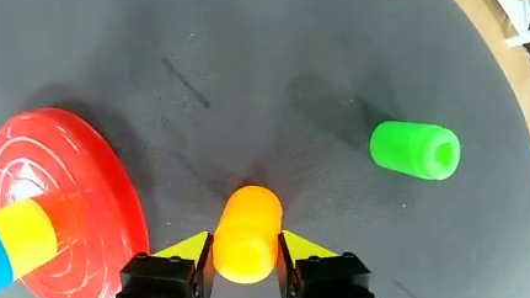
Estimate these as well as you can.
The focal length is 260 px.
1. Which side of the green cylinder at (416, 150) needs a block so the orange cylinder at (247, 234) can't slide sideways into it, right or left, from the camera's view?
left
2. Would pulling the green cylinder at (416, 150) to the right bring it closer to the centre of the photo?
no
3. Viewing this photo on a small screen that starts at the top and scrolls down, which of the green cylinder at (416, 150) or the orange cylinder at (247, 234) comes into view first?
the green cylinder
